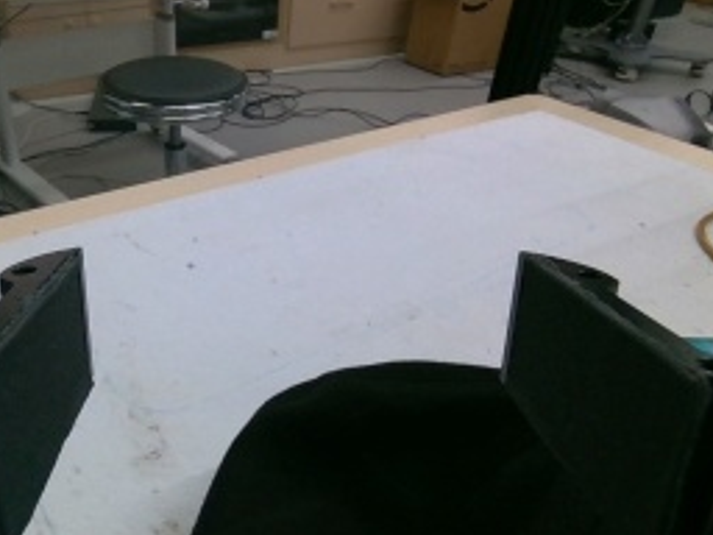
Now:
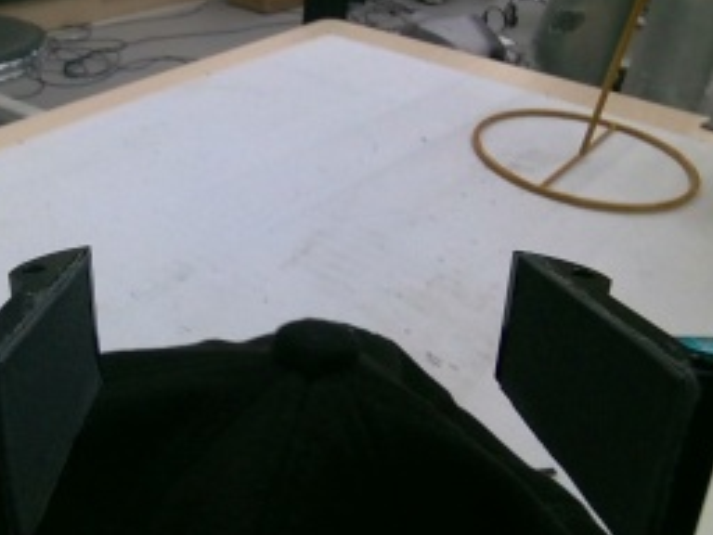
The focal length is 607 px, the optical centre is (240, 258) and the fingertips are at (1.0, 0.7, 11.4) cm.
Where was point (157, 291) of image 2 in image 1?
[390, 324]
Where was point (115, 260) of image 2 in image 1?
[351, 292]
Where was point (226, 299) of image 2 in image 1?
[453, 342]
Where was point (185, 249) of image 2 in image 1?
[412, 292]
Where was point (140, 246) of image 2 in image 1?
[372, 283]
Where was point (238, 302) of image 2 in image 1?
[463, 346]
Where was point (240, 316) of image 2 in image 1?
[466, 358]
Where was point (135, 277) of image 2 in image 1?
[369, 309]
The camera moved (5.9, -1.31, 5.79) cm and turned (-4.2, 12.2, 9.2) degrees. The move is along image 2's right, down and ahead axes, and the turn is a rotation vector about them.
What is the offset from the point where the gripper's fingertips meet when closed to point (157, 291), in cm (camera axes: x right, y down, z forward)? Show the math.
In image 1: (390, 324)
Lens distortion: small
Corrected for the turn = (390, 324) rotated by (4.2, -12.2, -9.2) degrees = (263, 264)
Disparity in x = 263 - 157 = 106 px
Pixels from centre = 263 - 240 = 23 px
Depth = (focal length * move right - pixels from centre * move ahead) / disparity = (607 * 5.9 - 23 * 5.79) / 106 = (3581.3 - 133.17) / 106 = 3448.13 / 106 = 32.5 cm
Right of the camera = (x - centre x) * depth / focal length = (157 - 240) * 32.5 / 607 = -4.4 cm
Down from the camera = (y - centre y) * depth / focal length = (291 - 258) * 32.5 / 607 = 1.8 cm
Offset = (right, down, depth) - fingertips = (-4.4, 1.8, 32.5) - (1.0, 0.7, 11.4) = (-5.4, 1.1, 21.1) cm
Between the fingers? no
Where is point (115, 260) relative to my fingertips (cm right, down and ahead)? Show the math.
In image 1: (351, 292)
Lens distortion: small
Corrected for the turn = (351, 292) rotated by (4.2, -12.2, -9.2) degrees = (221, 240)
Disparity in x = 221 - 115 = 106 px
Pixels from centre = 221 - 240 = -19 px
Depth = (focal length * move right - pixels from centre * move ahead) / disparity = (607 * 5.9 - (-19) * 5.79) / 106 = (3581.3 - (-110.01)) / 106 = 3691.31 / 106 = 34.8 cm
Right of the camera = (x - centre x) * depth / focal length = (115 - 240) * 34.8 / 607 = -7.2 cm
Down from the camera = (y - centre y) * depth / focal length = (260 - 258) * 34.8 / 607 = 0.1 cm
Offset = (right, down, depth) - fingertips = (-7.2, 0.1, 34.8) - (1.0, 0.7, 11.4) = (-8.2, -0.6, 23.4) cm
Between the fingers? no
